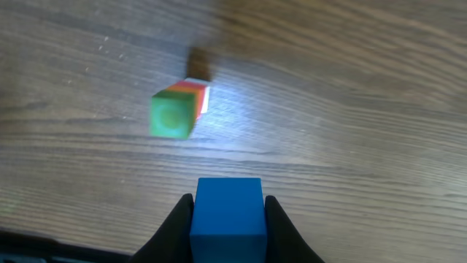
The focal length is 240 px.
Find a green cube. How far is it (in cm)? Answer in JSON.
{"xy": [172, 104], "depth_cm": 15.5}
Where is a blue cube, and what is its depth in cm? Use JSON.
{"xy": [228, 234], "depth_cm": 7.4}
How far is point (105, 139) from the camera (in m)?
0.272
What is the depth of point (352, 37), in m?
0.234
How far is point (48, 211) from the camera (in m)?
0.311
